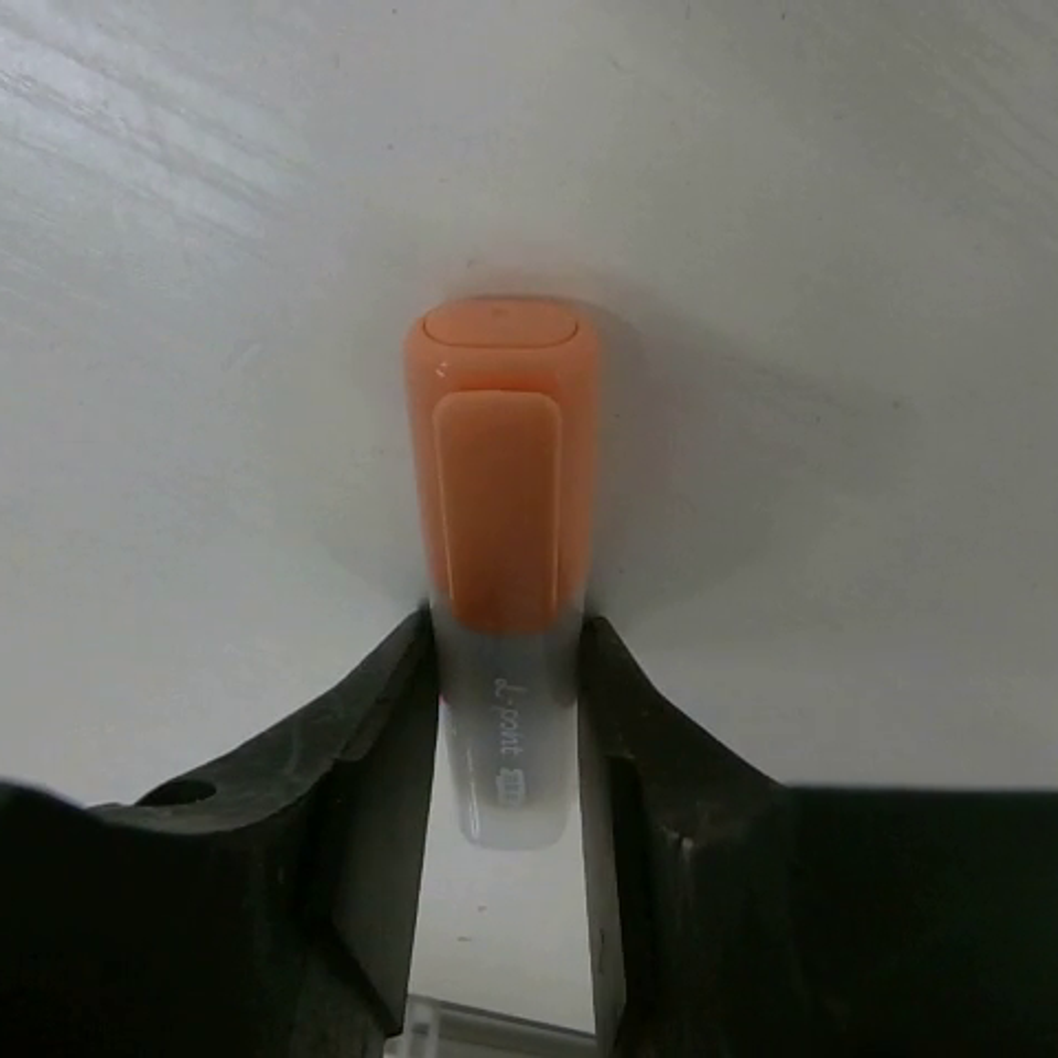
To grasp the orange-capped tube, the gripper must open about 0.021m.
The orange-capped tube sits 0.096m from the camera.
